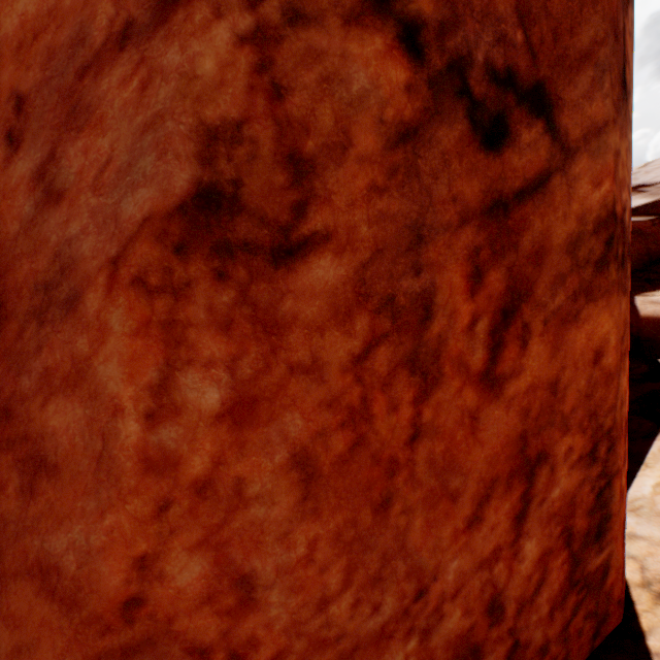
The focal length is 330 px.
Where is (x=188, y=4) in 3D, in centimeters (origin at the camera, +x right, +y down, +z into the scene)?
(-62, -143, 145)

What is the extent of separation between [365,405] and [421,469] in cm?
53

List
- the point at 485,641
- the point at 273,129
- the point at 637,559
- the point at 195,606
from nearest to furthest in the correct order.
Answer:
1. the point at 273,129
2. the point at 195,606
3. the point at 485,641
4. the point at 637,559

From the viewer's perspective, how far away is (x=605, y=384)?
2215mm

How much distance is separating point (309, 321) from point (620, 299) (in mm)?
2281

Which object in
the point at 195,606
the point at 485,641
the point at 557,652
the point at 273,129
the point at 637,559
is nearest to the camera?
the point at 273,129

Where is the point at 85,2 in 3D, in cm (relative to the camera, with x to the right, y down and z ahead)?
(-121, -162, 164)

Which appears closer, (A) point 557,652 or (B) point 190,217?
(B) point 190,217

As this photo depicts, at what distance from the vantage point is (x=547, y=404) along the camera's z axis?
2.06 meters

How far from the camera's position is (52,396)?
1.60 meters

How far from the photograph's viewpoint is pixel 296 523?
1.61m

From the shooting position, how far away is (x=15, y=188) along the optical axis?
173 centimetres

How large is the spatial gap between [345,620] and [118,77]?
291 cm

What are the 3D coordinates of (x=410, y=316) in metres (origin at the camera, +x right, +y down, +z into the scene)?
(0.41, -0.07, 1.68)

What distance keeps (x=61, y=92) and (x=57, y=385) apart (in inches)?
57.6

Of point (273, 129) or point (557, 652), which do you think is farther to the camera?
point (557, 652)

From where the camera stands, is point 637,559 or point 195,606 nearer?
point 195,606

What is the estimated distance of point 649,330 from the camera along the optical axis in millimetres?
8625

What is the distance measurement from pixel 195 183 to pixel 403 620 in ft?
8.27

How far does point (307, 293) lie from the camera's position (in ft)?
4.91

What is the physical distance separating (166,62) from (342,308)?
135 cm

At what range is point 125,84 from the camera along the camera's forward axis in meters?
1.54

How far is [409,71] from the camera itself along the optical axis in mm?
1528
